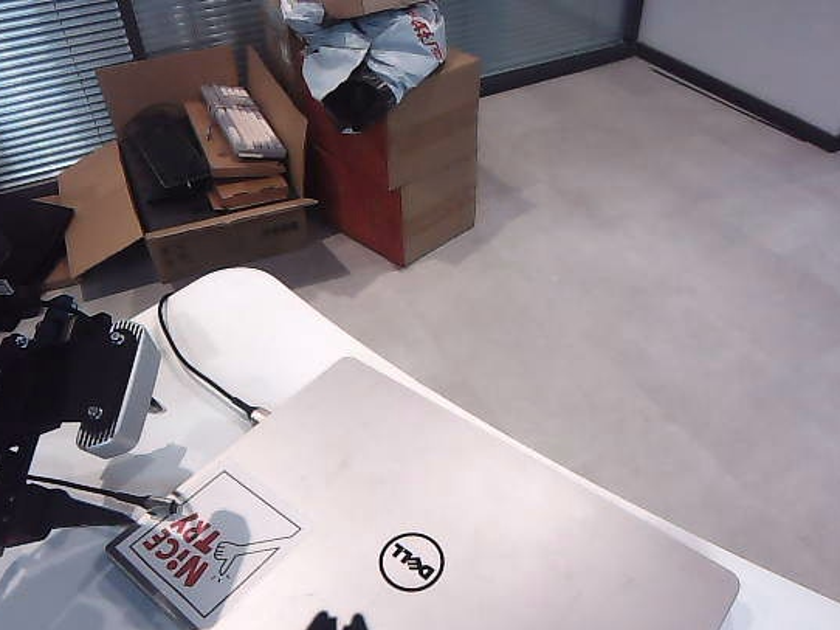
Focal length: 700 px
Operator: Is it untrue that the laptop at column 532, row 613 is not right of the sticker at column 202, row 554?
Robot: yes
Operator: Because of the sticker at column 202, row 554, which side of the frame is the risky lane, left or right?
Robot: left
